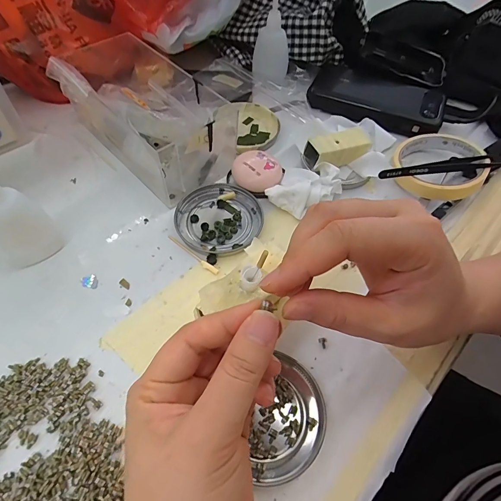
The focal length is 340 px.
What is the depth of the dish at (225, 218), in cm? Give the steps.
Opposite edges: (173, 219), (263, 219)
Actual span ≈ 8.4 cm
Span in the image = 263 - 173 = 90 px
Depth = focal length * actual span / span in the image = 340 * 8.4 / 90 = 31.7 cm
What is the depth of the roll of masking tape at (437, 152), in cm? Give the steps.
Opposite edges: (393, 153), (485, 153)
Actual span ≈ 9.5 cm
Span in the image = 485 - 393 = 92 px
Depth = focal length * actual span / span in the image = 340 * 9.5 / 92 = 35.1 cm
